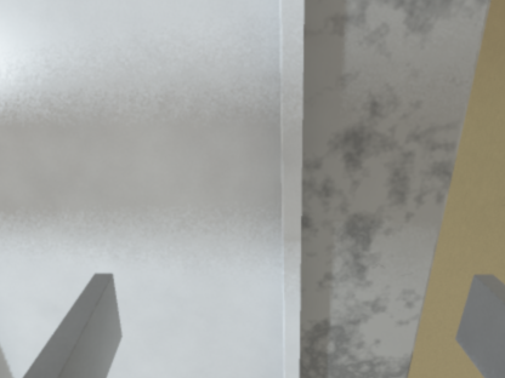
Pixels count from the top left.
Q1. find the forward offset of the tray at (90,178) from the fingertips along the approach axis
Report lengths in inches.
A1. 3.0

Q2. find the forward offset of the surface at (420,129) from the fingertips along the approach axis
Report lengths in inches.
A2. 2.8

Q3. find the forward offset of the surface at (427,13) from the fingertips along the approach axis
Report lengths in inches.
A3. 2.8

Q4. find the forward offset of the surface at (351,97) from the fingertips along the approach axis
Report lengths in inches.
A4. 2.8

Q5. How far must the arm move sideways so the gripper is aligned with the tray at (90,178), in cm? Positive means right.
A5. -8.4

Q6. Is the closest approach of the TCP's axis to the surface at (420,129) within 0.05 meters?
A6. No.

